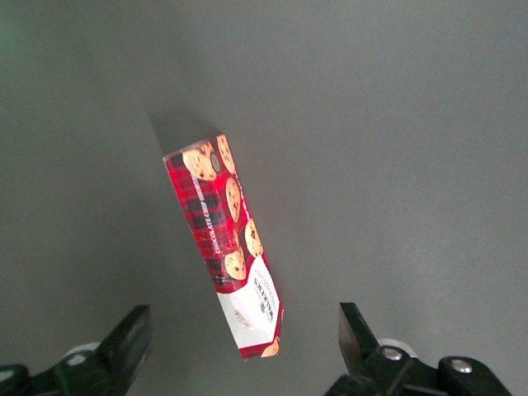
- would 60 mm of forward travel leave the gripper short of the carton seen at x=227, y=239
- Yes.
- Tell me which way, left or right, the TCP should go for the carton seen at x=227, y=239.
- Left.
